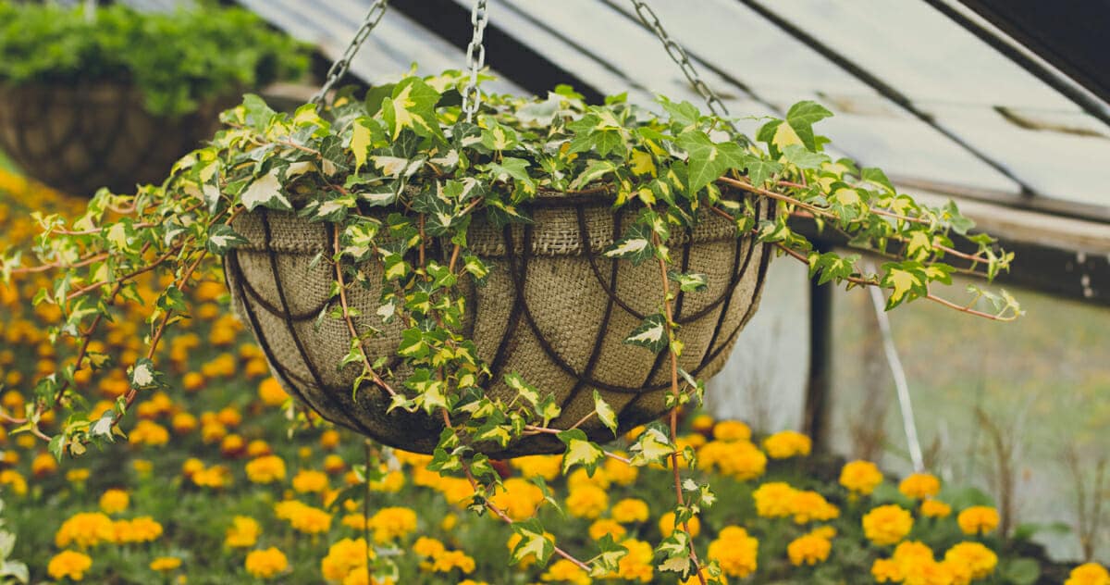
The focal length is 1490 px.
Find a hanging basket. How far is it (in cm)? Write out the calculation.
Pixel: (504, 317)
Edge pixels: (246, 321), (757, 303)
Size in pixels = √((757 - 246)² + (321 - 303)²) = 511 px
True size ≈ 36.9 cm
Depth = focal length × true size / size in pixels = 1490 × 36.9 / 511 = 107.6 cm
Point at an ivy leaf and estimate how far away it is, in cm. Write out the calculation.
Pixel: (709, 157)
Edge pixels: (676, 143), (743, 166)
Size in pixels = √((743 - 676)² + (166 - 143)²) = 71 px
True size ≈ 4.8 cm
Depth = focal length × true size / size in pixels = 1490 × 4.8 / 71 = 100.7 cm
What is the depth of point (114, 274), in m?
1.184
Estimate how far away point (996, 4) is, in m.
1.114
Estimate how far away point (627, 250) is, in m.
1.014
